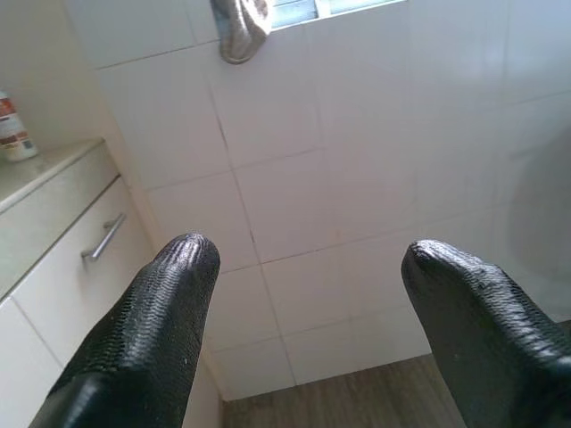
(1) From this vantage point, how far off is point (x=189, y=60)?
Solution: Estimated at 653 mm.
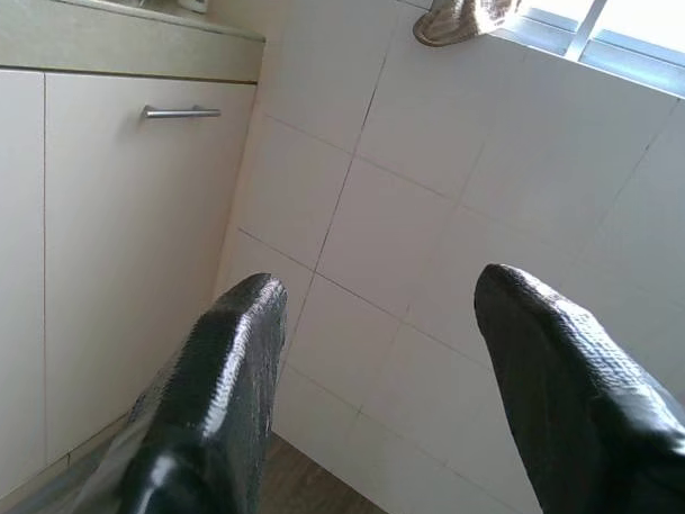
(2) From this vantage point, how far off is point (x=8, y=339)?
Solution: Estimated at 621 mm.
